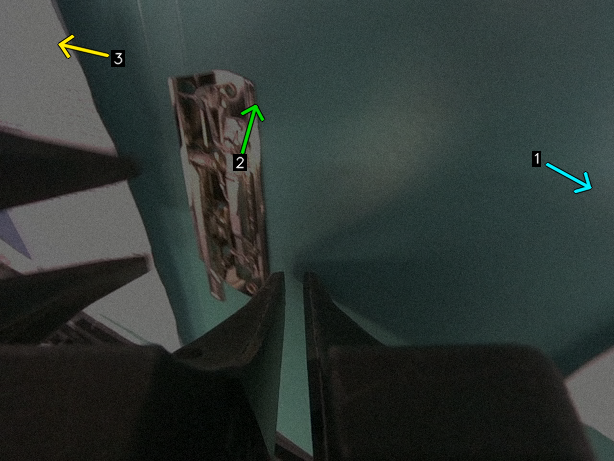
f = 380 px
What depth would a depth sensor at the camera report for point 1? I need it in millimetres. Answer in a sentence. The z-distance from the camera to point 1 is 82 millimeters.
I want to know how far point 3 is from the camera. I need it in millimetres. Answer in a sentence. Point 3 sits 178 millimeters from the camera.
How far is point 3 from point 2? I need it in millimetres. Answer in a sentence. Point 2 lies at a distance from point 3 of about 124 millimeters.
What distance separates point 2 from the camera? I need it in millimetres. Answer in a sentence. The distance between the camera and point 2 comes out to 125 millimeters.
